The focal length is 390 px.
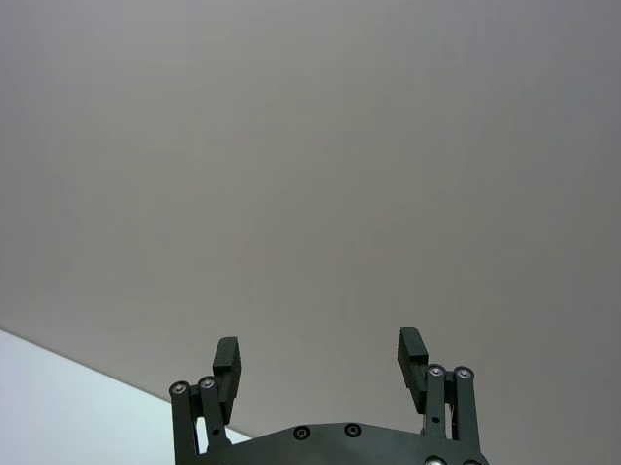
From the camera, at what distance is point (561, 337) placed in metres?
0.27

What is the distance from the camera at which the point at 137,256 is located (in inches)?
17.71

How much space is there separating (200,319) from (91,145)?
23.4 cm

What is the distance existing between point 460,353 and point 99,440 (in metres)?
0.39

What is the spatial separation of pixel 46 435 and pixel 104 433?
6.2 centimetres

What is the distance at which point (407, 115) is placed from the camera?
282mm

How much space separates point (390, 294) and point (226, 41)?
10.17 inches

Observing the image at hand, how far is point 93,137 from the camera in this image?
1.423 feet

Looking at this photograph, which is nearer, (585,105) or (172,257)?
(585,105)

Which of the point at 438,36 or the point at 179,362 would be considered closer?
the point at 438,36

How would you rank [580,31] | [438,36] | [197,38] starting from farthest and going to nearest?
[197,38]
[438,36]
[580,31]

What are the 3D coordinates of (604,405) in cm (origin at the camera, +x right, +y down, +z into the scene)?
(20.3, 12.0, 26.6)

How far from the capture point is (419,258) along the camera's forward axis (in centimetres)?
30.2

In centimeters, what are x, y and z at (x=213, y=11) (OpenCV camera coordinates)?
(-8.4, -19.2, 33.4)

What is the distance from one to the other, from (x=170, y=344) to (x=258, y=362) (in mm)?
126

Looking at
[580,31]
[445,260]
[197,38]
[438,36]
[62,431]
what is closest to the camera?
[580,31]

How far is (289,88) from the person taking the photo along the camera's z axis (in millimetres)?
319

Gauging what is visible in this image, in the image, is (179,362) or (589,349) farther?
(179,362)

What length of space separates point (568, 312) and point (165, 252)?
1.238 feet

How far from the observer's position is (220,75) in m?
0.35

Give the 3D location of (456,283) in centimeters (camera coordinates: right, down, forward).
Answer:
(11.1, 3.9, 29.4)

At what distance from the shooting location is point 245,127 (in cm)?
34.7

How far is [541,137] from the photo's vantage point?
24.7 centimetres
